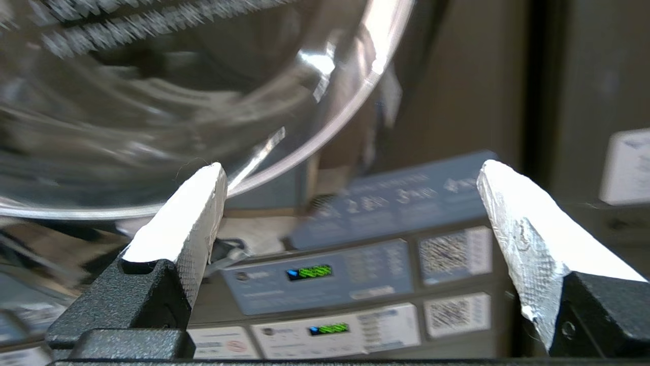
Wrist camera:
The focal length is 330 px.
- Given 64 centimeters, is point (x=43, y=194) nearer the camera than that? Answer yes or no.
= yes
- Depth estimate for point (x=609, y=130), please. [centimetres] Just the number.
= 37.1
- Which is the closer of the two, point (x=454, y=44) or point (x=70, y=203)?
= point (x=454, y=44)
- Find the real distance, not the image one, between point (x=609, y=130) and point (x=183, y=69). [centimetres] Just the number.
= 50.4
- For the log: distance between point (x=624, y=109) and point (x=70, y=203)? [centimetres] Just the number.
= 71.0
